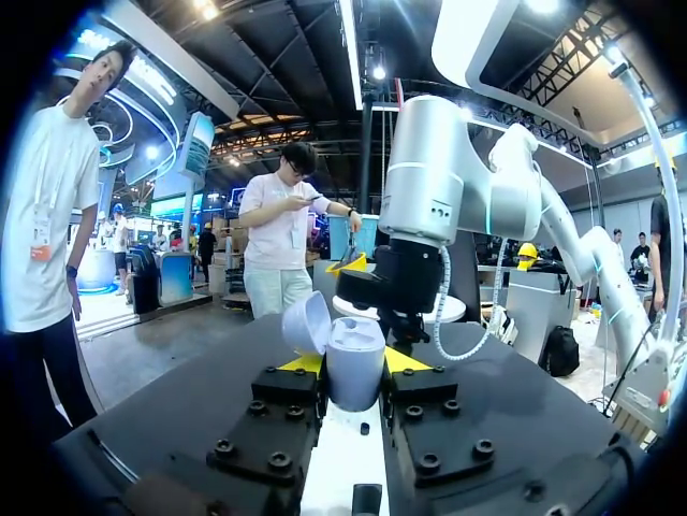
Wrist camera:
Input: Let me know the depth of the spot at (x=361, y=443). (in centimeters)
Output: roughly 18 cm
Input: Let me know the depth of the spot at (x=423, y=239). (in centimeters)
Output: roughly 23 cm
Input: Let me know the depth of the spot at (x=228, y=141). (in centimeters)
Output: roughly 488 cm
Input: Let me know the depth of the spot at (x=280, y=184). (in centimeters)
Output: roughly 115 cm
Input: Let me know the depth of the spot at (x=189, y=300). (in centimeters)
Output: roughly 268 cm
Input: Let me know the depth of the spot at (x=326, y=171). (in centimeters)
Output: roughly 602 cm
